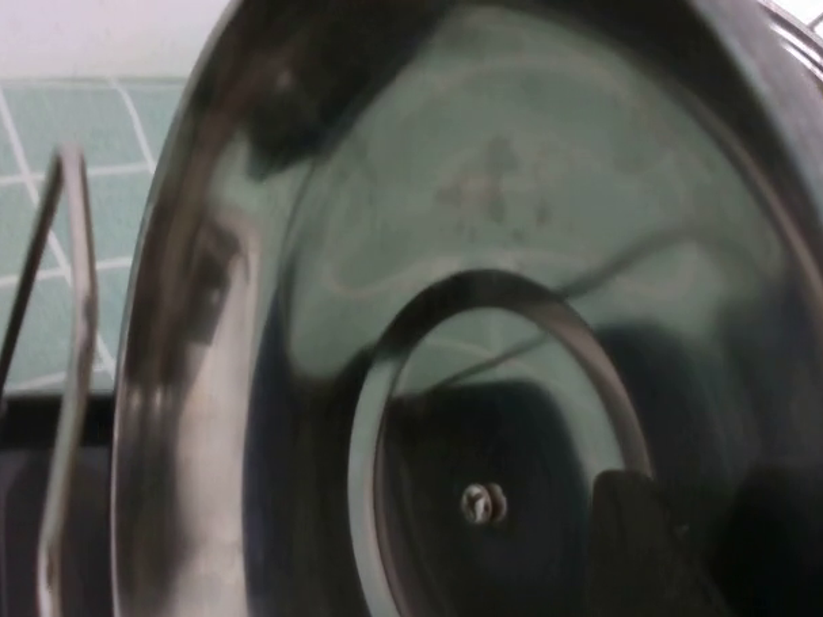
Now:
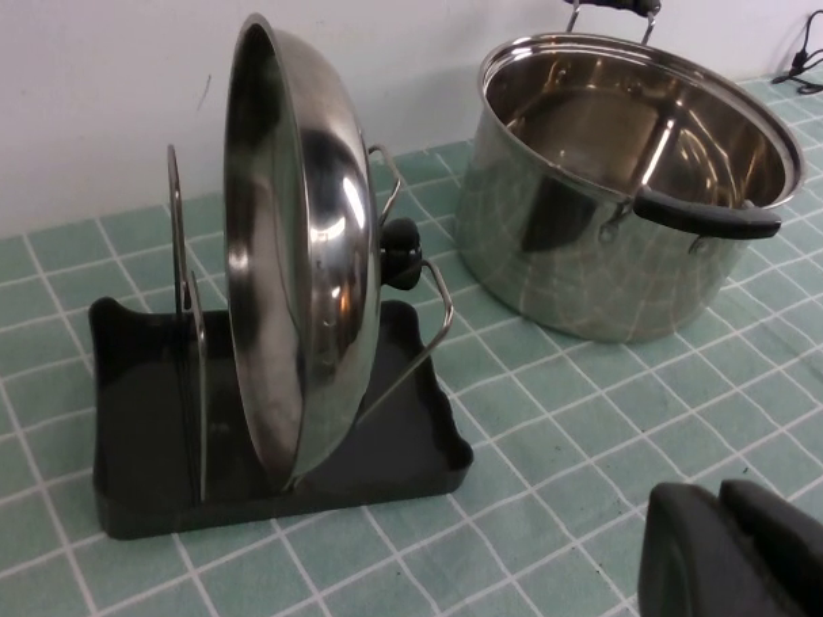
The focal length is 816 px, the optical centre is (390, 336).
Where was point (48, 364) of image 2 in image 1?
out of view
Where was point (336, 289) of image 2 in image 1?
out of view
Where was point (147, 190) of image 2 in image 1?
out of view
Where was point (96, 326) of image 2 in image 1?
out of view
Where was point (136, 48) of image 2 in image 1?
out of view
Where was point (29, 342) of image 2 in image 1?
out of view
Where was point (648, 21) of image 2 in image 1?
out of view
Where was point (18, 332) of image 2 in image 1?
out of view
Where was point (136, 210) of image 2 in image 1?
out of view
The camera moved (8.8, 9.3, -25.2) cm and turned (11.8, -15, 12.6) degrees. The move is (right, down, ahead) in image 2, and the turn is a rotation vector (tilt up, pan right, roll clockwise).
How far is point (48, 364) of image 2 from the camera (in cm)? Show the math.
Match in image 1: out of view, so can't triangulate
Estimated depth ≈ 51.4 cm
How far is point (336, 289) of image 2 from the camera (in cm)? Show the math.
Match in image 1: out of view, so can't triangulate
Estimated depth ≈ 34.1 cm
